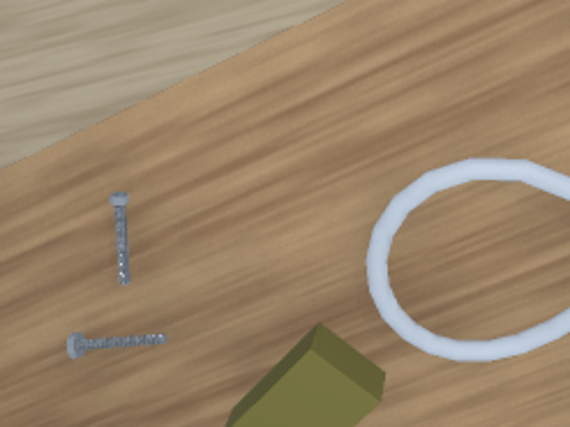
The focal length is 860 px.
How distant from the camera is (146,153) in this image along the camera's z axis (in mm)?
227

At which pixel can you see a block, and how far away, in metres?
(305,405), 0.234 metres

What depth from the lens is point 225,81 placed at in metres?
0.214

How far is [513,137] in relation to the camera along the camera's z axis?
0.671ft

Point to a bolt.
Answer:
(121, 234)

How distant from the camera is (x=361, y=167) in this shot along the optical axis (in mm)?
216

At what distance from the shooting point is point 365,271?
228mm

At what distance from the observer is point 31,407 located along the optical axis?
0.886 ft

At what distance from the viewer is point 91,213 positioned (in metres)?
0.238

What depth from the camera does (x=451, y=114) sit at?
0.205m
